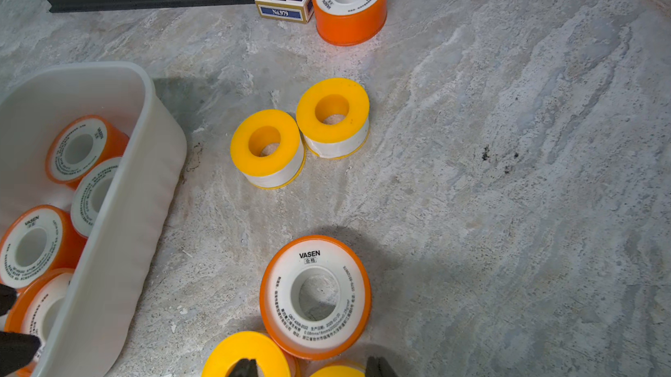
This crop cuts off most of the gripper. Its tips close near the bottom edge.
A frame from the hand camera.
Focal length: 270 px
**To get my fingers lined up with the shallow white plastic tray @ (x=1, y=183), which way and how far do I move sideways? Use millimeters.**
Approximately 267 millimeters to the left.

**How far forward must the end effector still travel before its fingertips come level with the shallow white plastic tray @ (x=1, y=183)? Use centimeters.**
16.0 centimeters from the fingertips.

